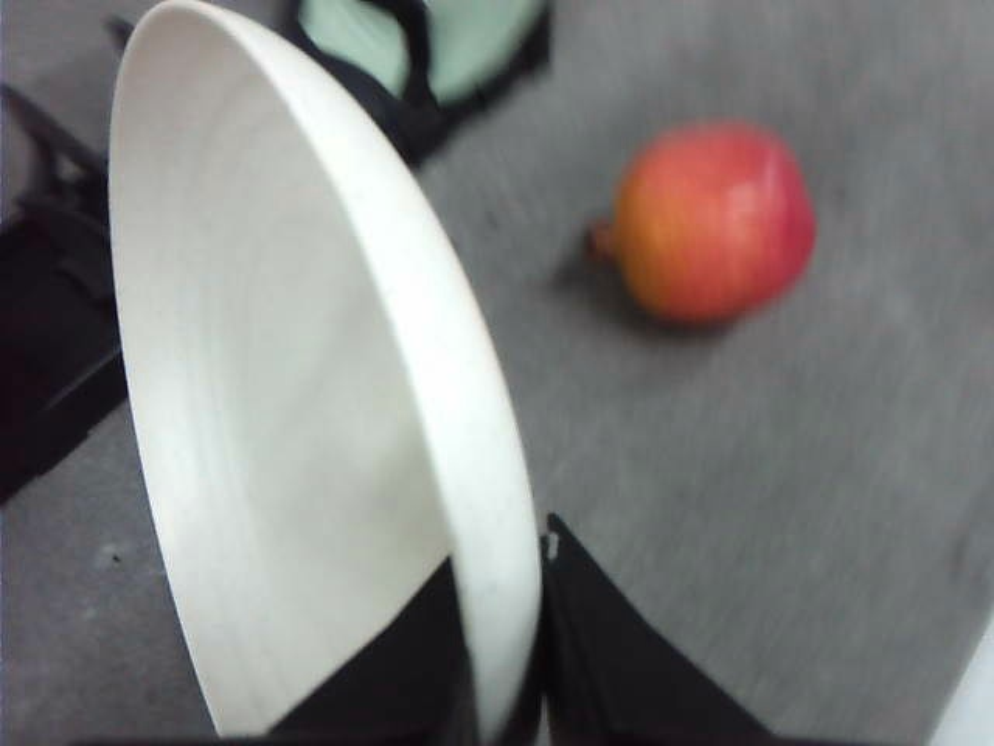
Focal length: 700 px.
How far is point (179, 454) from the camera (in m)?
0.233
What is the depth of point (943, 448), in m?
0.279
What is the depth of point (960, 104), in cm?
37.3
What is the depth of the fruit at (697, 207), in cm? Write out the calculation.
Real size ≈ 7.7 cm
Endpoints: (646, 150), (775, 294)
Size in the image = √((775 - 646)² + (294 - 150)²) = 193 px
Depth = focal length · real size / size in the image = 700 · 7.7 / 193 = 27.9 cm
